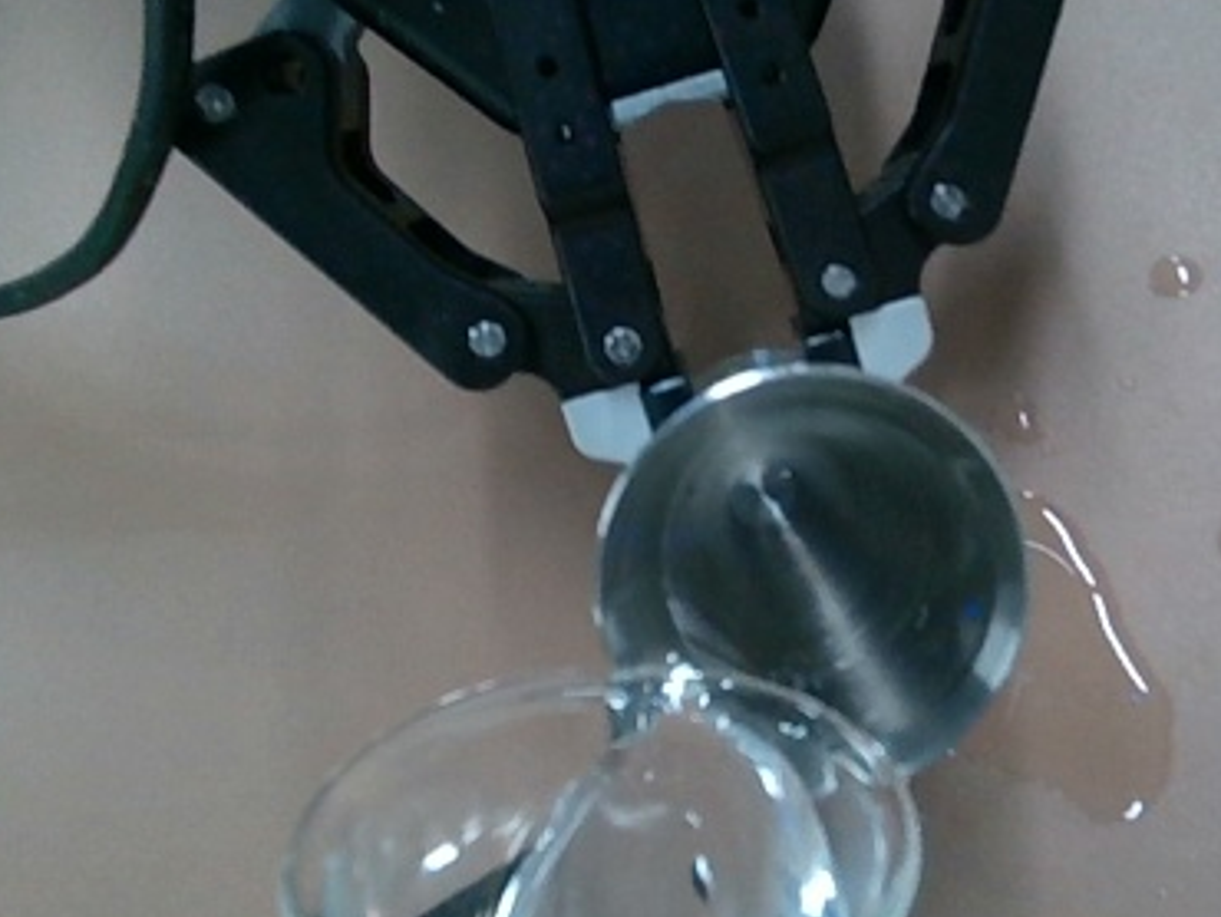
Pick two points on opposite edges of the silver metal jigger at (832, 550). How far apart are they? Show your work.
Actual span ≈ 4.7 cm
Opposite edges: (623, 475), (1024, 620)
Span in the image = √((1024 − 623)² + (620 − 475)²) = 426 px
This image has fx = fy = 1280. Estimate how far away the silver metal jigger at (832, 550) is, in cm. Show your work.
Depth = focal length × actual span ÷ span in the image = 1280 × 4.7 ÷ 426 = 14.1 cm
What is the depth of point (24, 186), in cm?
37.1
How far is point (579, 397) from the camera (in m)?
0.176
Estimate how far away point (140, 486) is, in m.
0.337
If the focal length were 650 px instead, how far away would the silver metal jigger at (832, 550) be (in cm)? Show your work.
Depth = focal length × actual span ÷ span in the image = 650 × 4.7 ÷ 426 = 7.2 cm
